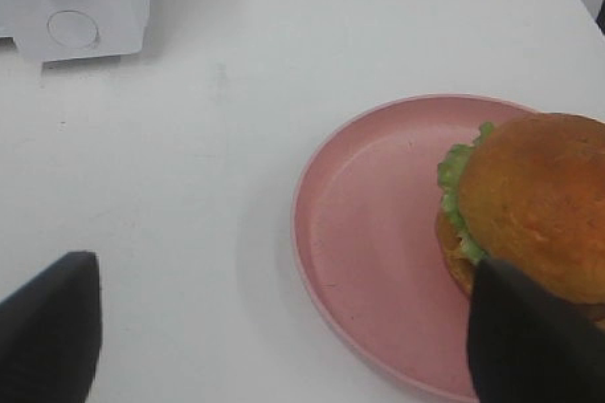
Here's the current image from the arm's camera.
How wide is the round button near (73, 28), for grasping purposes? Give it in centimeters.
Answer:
3.4
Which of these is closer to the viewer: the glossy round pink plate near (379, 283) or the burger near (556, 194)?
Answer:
burger
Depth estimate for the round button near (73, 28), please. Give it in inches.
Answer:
19.4
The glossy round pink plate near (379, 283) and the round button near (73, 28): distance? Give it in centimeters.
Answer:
28.9
